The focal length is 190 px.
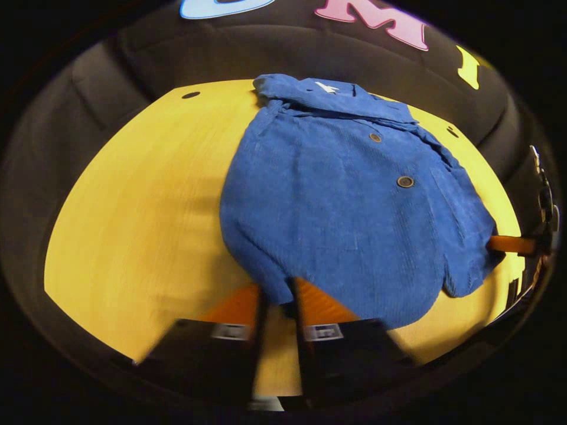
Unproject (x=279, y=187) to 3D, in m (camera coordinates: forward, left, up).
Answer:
(0.201, 0.004, 0.031)

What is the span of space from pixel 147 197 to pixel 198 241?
0.11m

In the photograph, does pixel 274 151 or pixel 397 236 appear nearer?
pixel 397 236

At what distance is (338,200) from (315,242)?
0.200 ft

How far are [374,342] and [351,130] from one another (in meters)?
0.31

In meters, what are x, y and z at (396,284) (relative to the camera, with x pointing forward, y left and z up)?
(0.142, -0.106, -0.075)

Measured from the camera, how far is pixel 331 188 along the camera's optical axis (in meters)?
0.20

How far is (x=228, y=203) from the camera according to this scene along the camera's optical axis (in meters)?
0.18

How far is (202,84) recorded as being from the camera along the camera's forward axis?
444 mm

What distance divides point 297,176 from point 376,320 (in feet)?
0.59

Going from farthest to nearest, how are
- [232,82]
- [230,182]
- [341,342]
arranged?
[232,82] → [230,182] → [341,342]

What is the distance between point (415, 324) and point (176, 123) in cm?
51.4

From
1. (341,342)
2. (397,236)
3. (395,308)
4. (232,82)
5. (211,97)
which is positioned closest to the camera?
(341,342)

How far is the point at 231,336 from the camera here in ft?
0.21

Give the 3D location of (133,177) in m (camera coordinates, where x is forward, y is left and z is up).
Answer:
(0.219, 0.229, 0.063)

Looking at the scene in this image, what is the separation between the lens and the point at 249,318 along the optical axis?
8.3 centimetres

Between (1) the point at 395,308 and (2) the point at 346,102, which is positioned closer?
(1) the point at 395,308

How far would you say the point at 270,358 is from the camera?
0.11m

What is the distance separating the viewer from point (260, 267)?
5.69 inches

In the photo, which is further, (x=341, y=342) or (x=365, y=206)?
(x=365, y=206)

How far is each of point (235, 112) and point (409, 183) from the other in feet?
1.08

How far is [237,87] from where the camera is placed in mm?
405

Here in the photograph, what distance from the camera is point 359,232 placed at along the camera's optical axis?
6.91 inches
